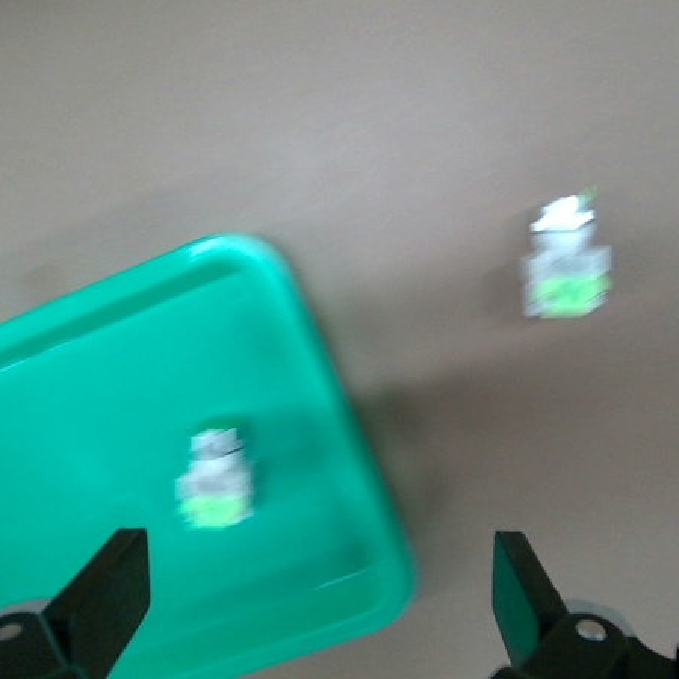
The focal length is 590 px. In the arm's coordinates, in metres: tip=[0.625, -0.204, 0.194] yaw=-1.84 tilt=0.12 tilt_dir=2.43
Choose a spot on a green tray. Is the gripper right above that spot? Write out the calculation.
Green tray: at (23, 452)
Spot straight below the gripper: (359, 358)
Error right in the picture ≈ -0.226 m
Error up in the picture ≈ -0.062 m
Picture right, in the arm's axes = (cos(yaw), sin(yaw)) = (cos(-1.84), sin(-1.84)) = (-0.266, -0.964)
Picture up, in the arm's axes = (-sin(yaw), cos(yaw)) = (0.964, -0.266)
Move = error right * picture right + error up * picture up = -0.226 * (-0.266, -0.964) + (-0.062) * (0.964, -0.266) = (0.000, 0.234) m
Target = tip + move = (0.625, -0.204) + (0.000, 0.234) = (0.625, 0.030) m
Length of the move = sqrt(0.000^2 + 0.234^2) = 0.234 m
Lined up (within 0.02 m)? 0.234 >= 0.02, so no
